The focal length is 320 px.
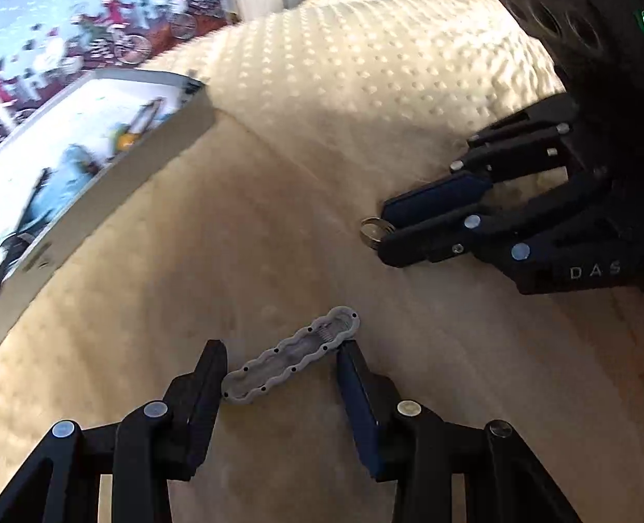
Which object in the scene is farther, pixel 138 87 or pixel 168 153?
pixel 138 87

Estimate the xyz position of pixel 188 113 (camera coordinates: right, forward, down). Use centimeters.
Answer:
(-9.3, 19.8, -10.8)

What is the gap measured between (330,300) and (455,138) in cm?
14.9

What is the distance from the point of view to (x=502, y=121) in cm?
14.4

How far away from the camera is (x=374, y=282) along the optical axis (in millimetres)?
144

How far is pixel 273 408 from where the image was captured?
11.5cm

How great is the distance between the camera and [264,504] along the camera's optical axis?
0.303ft

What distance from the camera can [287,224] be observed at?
16.8 cm

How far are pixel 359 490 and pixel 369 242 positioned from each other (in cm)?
11.1

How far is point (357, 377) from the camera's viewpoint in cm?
9.5

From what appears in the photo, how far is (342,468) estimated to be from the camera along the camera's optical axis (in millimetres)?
100

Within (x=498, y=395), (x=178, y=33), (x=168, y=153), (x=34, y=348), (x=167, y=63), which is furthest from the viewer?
(x=178, y=33)

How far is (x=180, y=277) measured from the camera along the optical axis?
15.2 centimetres

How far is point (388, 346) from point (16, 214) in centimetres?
31.8

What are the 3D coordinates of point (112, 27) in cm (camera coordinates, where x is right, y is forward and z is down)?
(-52.8, 53.7, -64.0)

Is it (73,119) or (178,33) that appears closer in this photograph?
(73,119)

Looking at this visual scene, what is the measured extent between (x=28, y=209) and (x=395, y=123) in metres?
0.266

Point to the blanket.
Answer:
(338, 125)
